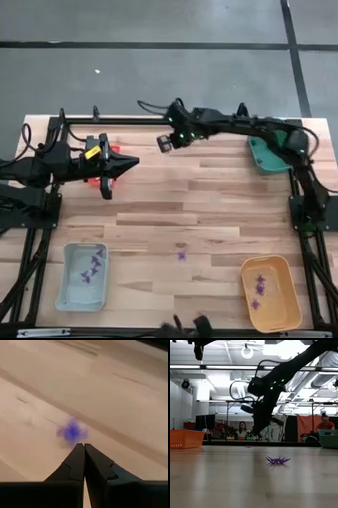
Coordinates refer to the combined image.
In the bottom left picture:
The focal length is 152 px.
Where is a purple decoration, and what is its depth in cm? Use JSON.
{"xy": [72, 432], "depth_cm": 16.1}
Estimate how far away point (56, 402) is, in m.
0.166
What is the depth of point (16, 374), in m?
0.179
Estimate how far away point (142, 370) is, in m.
0.145
